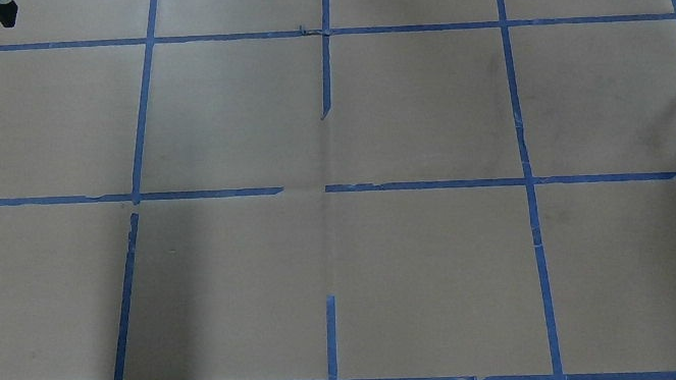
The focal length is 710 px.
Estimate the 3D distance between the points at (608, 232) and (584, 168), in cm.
8.6
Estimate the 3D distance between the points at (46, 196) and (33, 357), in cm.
20.5
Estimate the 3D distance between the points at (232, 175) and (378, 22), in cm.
29.9
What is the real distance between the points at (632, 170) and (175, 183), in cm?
56.6
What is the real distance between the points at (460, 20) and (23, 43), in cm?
61.1
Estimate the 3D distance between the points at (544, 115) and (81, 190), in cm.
59.8
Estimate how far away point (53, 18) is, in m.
1.022
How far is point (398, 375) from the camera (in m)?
0.785
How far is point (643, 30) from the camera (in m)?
0.951
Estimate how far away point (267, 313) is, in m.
0.826
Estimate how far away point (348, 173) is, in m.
0.895
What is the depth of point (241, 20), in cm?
99.7
